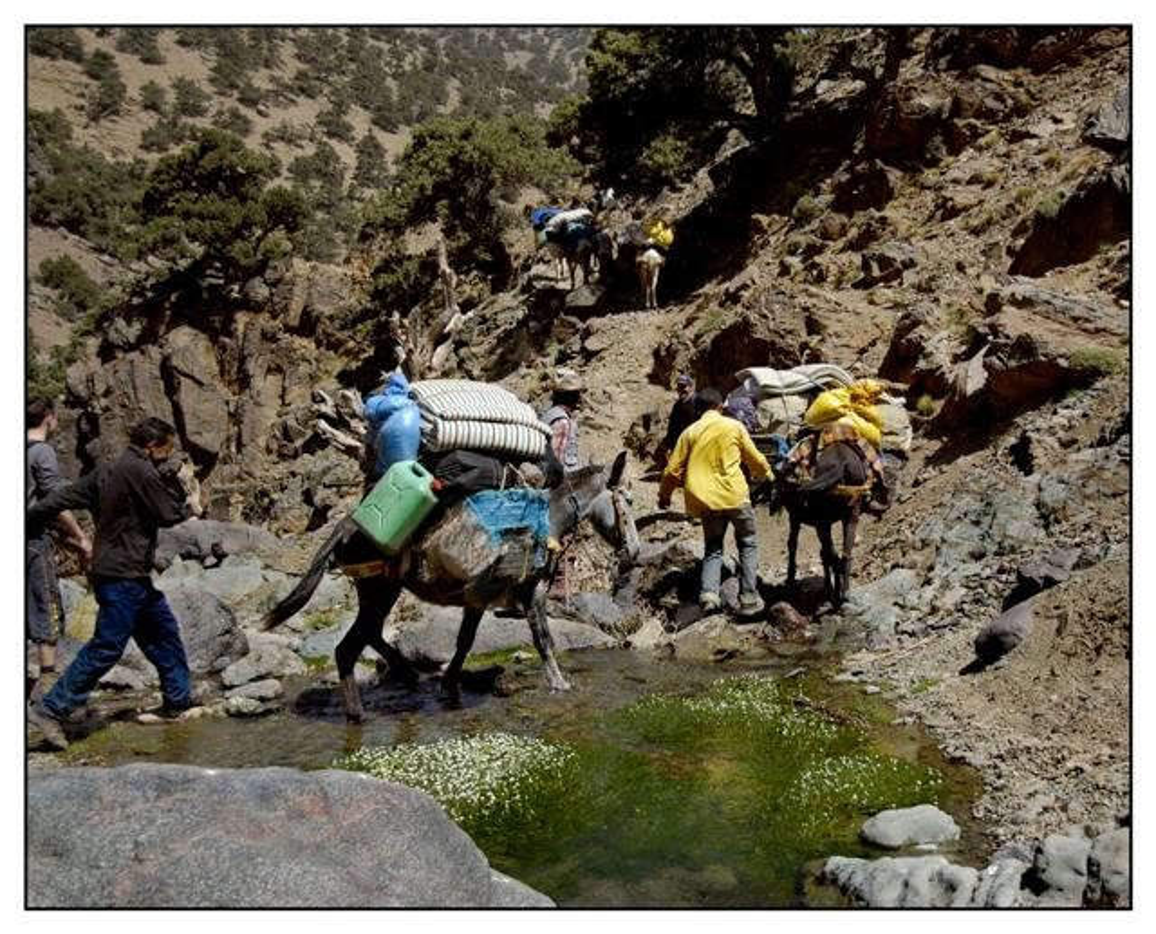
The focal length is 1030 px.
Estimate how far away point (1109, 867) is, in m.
4.148
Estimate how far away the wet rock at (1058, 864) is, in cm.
432.0
